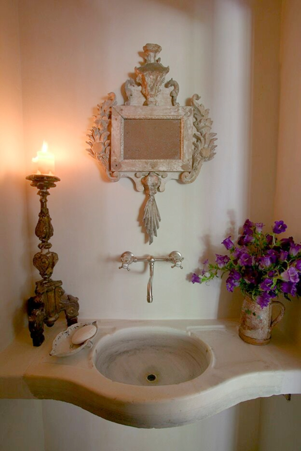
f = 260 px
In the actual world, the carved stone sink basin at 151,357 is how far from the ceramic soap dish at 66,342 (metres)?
~0.303 metres
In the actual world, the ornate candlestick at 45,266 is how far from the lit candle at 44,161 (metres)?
~0.348 metres
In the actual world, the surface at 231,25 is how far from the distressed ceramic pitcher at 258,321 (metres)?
~1.052 metres
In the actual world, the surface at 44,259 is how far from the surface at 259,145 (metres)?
~0.885 metres
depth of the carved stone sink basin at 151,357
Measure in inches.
Roughly 36.6 inches from the viewpoint.
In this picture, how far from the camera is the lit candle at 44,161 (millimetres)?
Roughly 829 millimetres from the viewpoint.
